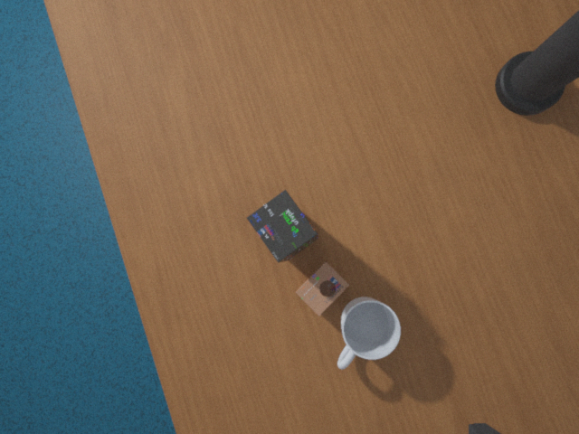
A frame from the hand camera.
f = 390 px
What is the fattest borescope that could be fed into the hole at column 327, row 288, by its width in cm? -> approx. 2.3 centimeters
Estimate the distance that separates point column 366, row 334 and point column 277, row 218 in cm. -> approx. 23.6 centimeters
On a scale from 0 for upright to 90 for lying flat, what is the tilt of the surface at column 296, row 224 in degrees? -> approx. 90°
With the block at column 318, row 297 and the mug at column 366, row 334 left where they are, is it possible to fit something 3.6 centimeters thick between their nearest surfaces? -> no
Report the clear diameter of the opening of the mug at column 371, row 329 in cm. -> approx. 6.9 centimeters
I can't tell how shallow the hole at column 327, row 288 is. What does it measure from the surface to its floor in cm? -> approx. 2.2 centimeters
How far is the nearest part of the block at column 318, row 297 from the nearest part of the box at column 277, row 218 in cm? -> approx. 3.3 centimeters
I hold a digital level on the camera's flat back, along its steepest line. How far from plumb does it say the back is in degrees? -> approx. 83°
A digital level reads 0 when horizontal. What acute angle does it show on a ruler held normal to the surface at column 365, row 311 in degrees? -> approx. 90°
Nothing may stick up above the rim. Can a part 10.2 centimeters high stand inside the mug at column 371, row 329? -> no
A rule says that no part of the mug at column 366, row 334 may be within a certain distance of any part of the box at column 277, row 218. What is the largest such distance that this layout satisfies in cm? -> approx. 9.8 centimeters
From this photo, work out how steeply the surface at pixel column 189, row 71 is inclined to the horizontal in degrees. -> approx. 0°
